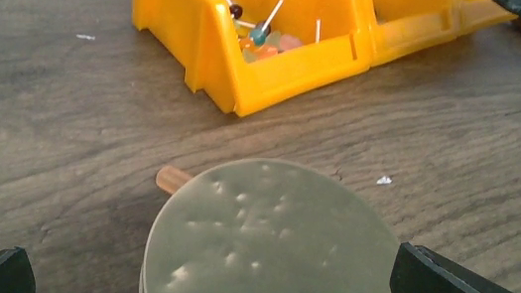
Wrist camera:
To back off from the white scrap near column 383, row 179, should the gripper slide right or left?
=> Left
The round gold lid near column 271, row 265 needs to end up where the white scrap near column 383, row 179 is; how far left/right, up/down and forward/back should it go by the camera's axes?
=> Right 90 mm; up 9 mm; forward 127 mm
